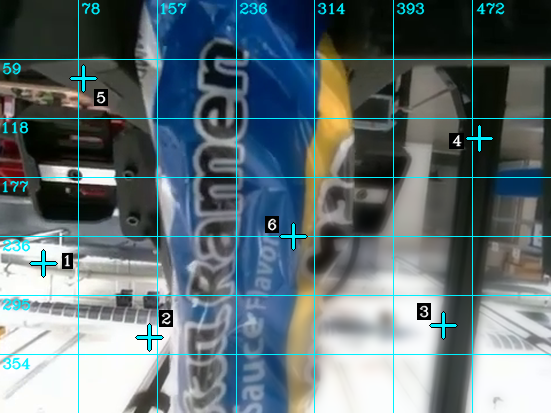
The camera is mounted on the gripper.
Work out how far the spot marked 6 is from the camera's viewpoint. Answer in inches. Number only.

2.4

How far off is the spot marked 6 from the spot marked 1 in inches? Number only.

211.5

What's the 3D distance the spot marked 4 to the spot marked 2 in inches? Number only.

166.8

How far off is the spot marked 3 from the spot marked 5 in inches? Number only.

20.1

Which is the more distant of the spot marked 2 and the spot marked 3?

spot marked 2

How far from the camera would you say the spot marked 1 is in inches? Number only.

180.3

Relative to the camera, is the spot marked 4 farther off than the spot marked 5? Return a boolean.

True

